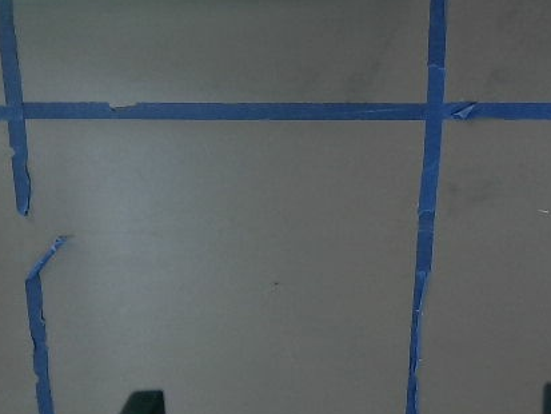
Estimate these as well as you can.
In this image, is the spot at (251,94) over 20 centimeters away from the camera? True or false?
true

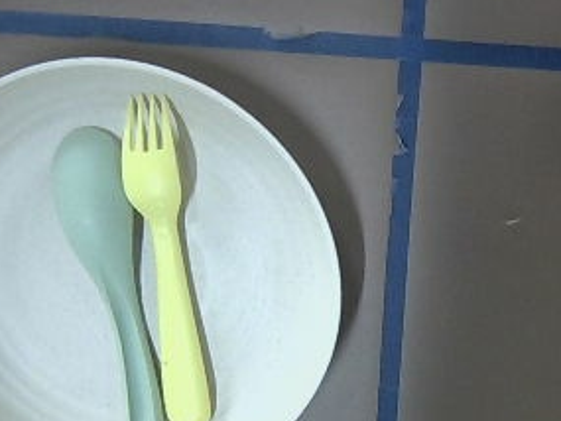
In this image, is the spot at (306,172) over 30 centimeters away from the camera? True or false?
true

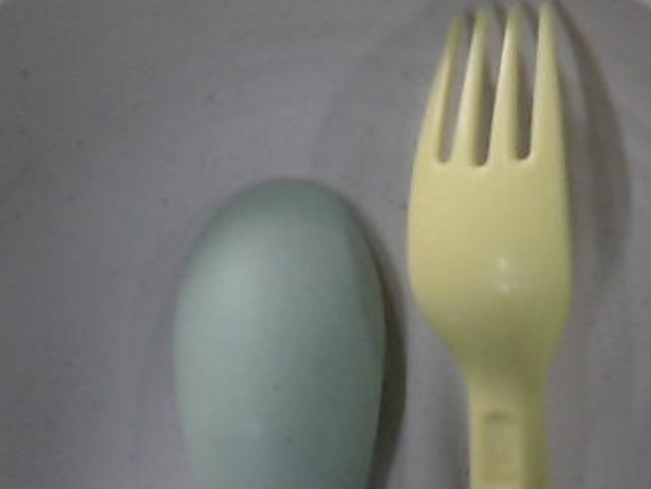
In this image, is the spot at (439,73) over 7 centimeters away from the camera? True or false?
true

